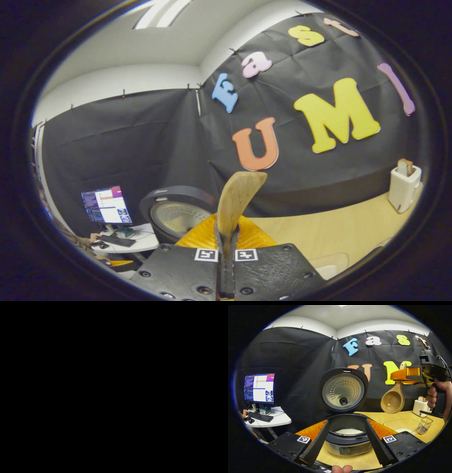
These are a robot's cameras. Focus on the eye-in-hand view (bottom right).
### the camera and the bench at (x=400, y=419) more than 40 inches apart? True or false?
False.

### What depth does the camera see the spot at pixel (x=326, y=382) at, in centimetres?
About 28.4 centimetres.

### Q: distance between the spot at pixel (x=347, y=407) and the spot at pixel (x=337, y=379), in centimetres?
About 17.4 centimetres.

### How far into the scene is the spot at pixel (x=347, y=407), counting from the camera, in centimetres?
About 36.7 centimetres.

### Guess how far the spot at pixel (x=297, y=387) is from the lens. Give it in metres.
About 0.798 metres.

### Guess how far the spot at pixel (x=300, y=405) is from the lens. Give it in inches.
About 32.1 inches.

